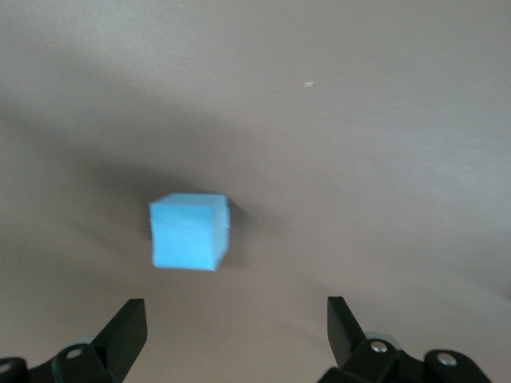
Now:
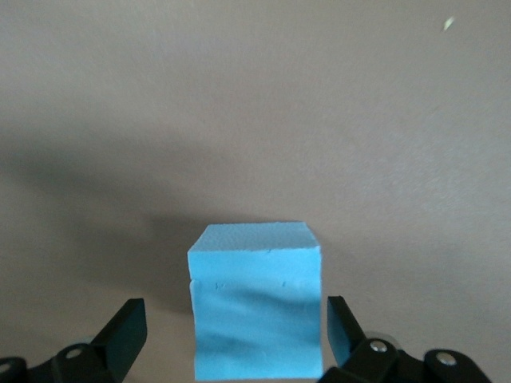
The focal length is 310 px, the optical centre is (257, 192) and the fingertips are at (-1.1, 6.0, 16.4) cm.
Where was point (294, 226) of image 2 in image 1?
[217, 196]
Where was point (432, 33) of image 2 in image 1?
[297, 88]
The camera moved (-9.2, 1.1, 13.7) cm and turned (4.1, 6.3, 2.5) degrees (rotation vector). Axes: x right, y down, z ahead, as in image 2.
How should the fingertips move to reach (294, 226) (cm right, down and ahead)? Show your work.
Match in image 1: (217, 196)
Lens distortion: small
Corrected for the turn = (217, 196) rotated by (-4.1, -6.3, -2.5) degrees = (182, 221)
Disparity in x = 182 - 294 = -112 px
Pixels from centre = 182 - 257 = -75 px
Depth = (focal length * move right - pixels from centre * move ahead) / disparity = (310 * (-9.2) - (-75) * 13.7) / (-112) = (-2852 - (-1027.5)) / (-112) = -1824.5 / (-112) = 16.3 cm
Right of the camera = (x - centre x) * depth / focal length = (294 - 257) * 16.3 / 310 = 1.9 cm
Down from the camera = (y - centre y) * depth / focal length = (226 - 192) * 16.3 / 310 = 1.8 cm
Offset = (right, down, depth) - fingertips = (1.9, 1.8, 16.3) - (-1.1, 6.0, 16.4) = (3.0, -4.2, -0.1) cm
Between the fingers? no
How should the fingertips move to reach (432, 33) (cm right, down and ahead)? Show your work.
Match in image 1: (297, 88)
Lens distortion: small
Corrected for the turn = (297, 88) rotated by (-4.1, -6.3, -2.5) degrees = (258, 112)
Disparity in x = 258 - 432 = -174 px
Pixels from centre = 258 - 257 = 1 px
Depth = (focal length * move right - pixels from centre * move ahead) / disparity = (310 * (-9.2) - 1 * 13.7) / (-174) = (-2852 - 13.7) / (-174) = -2865.7 / (-174) = 16.5 cm
Right of the camera ≈ 9.5 cm
Down from the camera ≈ -8.6 cm
Offset = (right, down, depth) - fingertips = (9.5, -8.6, 16.5) - (-1.1, 6.0, 16.4) = (10.6, -14.6, 0.1) cm
Between the fingers? no
